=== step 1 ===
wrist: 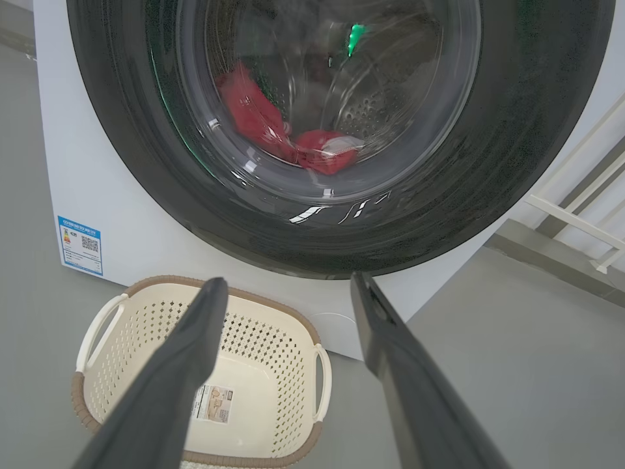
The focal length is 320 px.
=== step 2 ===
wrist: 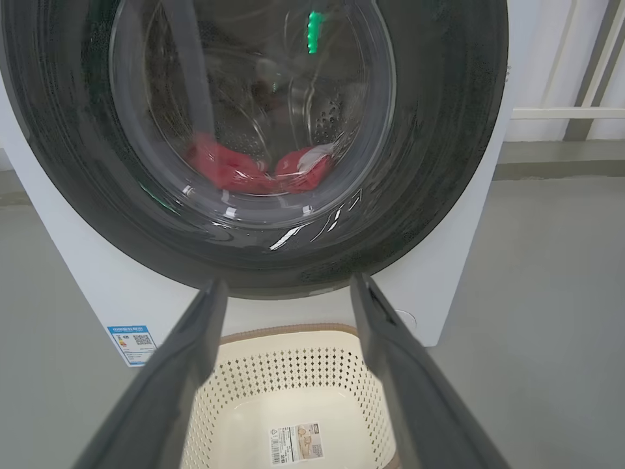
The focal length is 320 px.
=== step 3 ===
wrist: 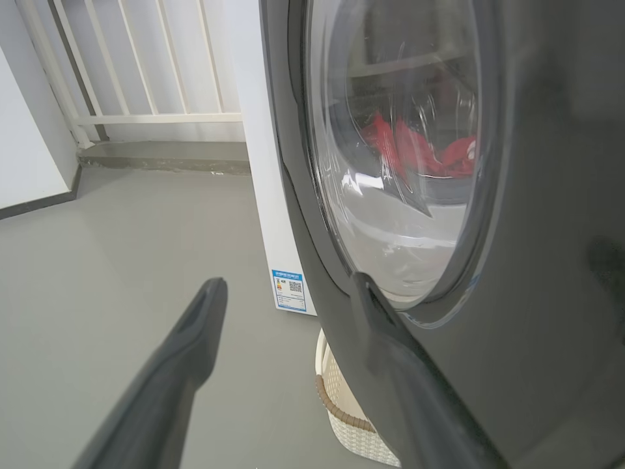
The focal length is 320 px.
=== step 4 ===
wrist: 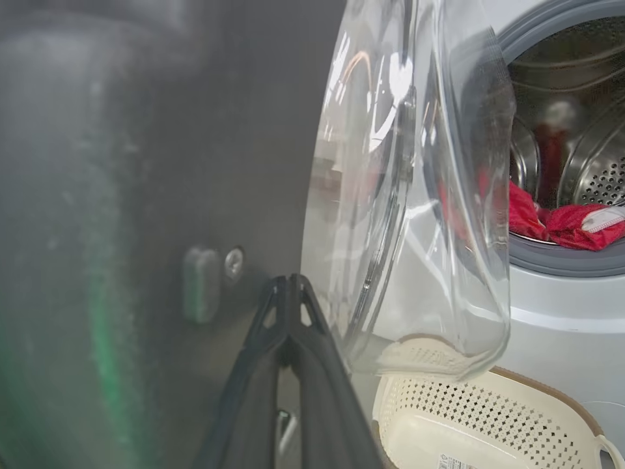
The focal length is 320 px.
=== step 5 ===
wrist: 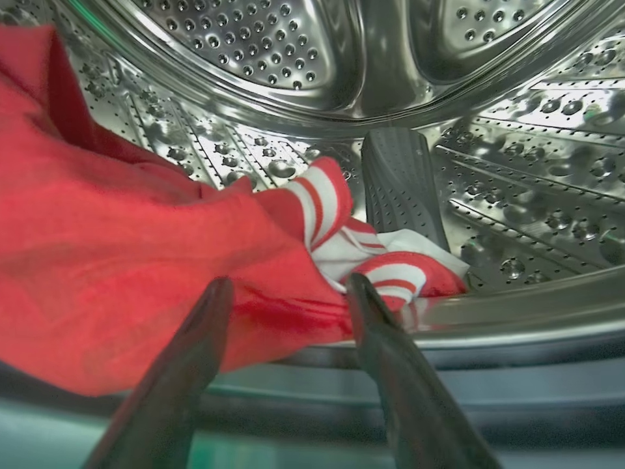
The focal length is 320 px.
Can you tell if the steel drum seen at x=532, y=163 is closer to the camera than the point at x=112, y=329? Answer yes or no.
No

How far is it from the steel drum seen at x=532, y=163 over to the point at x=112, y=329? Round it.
0.28 meters

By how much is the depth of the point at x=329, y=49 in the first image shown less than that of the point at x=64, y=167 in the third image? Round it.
0.87 meters

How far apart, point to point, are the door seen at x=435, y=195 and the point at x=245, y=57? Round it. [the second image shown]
0.28 meters

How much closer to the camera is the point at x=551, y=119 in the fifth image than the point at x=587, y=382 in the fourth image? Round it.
0.21 meters

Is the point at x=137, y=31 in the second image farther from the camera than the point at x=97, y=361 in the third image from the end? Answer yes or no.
No

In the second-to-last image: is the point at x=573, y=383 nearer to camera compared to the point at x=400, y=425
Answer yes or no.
Yes

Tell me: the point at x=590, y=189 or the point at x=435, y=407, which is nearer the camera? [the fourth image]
The point at x=435, y=407

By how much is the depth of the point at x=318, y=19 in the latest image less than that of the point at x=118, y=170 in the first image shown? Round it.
0.11 meters

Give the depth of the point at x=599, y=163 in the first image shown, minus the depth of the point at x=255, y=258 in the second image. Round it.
0.82 meters

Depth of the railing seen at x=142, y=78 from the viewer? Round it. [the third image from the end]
1.18 meters

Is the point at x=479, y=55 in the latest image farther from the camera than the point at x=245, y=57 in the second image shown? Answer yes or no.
No

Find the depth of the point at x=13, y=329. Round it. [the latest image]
0.06 meters

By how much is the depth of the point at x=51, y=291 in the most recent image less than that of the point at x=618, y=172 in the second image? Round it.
1.11 meters

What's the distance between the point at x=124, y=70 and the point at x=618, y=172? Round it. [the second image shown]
1.59 meters

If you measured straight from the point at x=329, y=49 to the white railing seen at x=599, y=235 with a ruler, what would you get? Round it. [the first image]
1.51 meters

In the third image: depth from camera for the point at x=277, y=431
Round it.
0.50 meters

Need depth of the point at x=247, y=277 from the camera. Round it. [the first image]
0.50 meters

